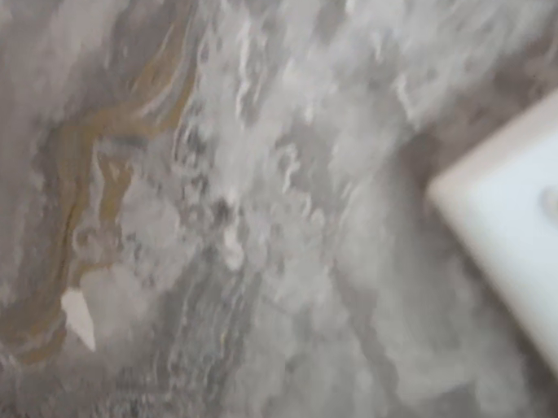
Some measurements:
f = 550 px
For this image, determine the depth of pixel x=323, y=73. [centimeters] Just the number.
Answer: 10.0
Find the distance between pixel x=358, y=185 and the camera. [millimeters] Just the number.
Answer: 99
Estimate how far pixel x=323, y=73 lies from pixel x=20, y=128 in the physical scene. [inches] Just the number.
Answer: 2.5
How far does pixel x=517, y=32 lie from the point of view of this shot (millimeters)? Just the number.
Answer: 93
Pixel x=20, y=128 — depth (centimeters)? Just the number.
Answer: 11.4
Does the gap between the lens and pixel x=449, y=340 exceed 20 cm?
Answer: nope
